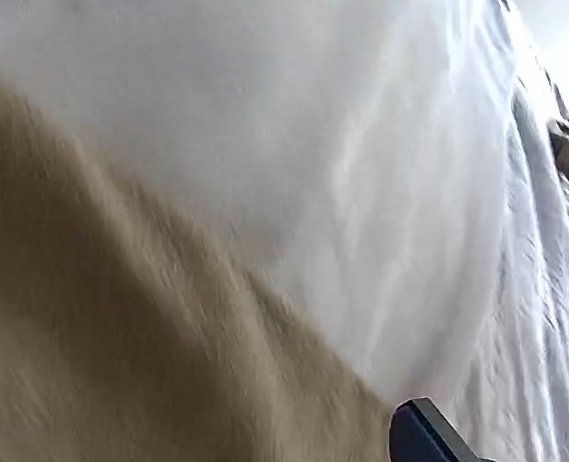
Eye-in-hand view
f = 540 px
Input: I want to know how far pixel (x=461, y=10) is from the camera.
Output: 706 millimeters or so.
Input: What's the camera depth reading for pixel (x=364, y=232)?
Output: Roughly 273 millimeters from the viewpoint.
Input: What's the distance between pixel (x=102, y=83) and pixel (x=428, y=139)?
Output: Around 288 millimeters.
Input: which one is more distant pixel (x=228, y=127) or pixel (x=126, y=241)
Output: Pixel (x=228, y=127), by depth.
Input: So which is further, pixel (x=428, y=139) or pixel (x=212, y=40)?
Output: Farther: pixel (x=428, y=139)
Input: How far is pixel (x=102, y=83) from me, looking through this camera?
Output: About 172 millimeters from the camera.
